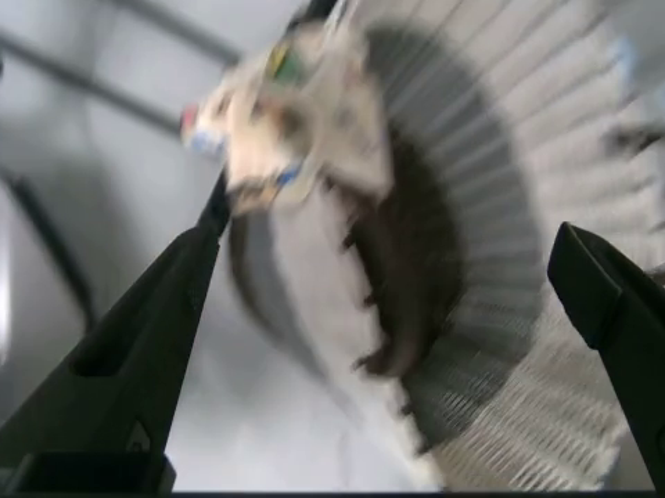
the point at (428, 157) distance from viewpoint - 623 mm
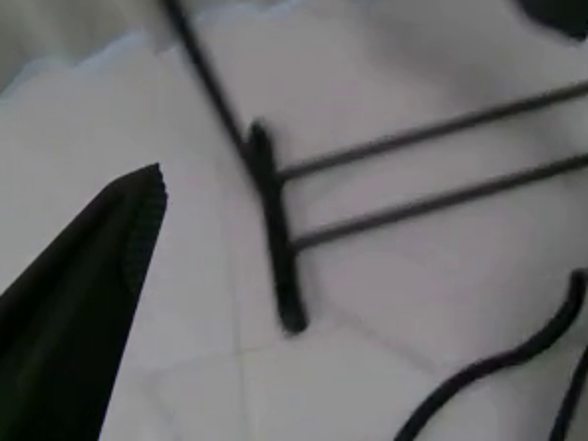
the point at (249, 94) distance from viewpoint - 1208 mm
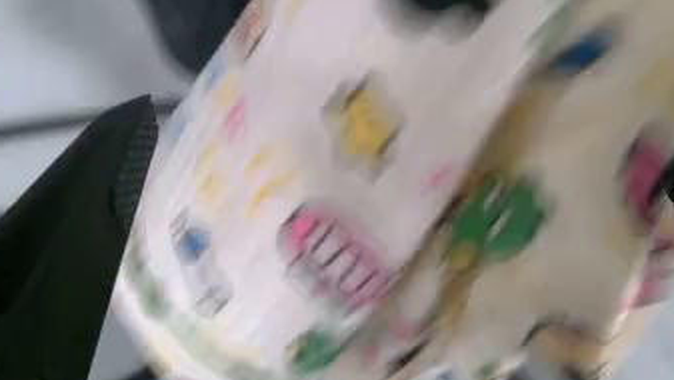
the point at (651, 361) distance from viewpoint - 1020 mm
